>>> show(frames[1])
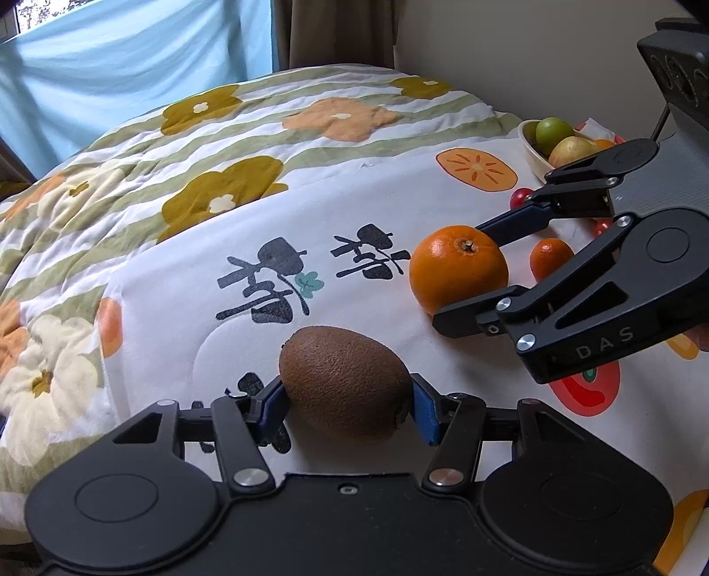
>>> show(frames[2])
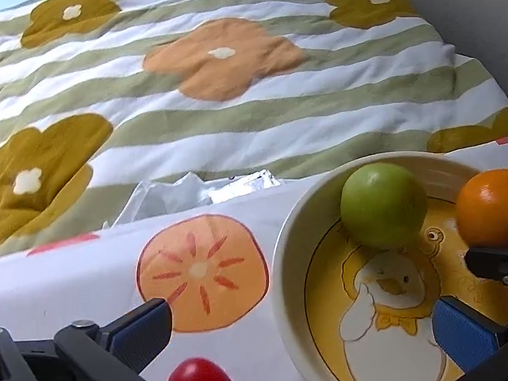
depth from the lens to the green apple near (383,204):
9.6 inches
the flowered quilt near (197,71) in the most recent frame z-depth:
27.2 inches
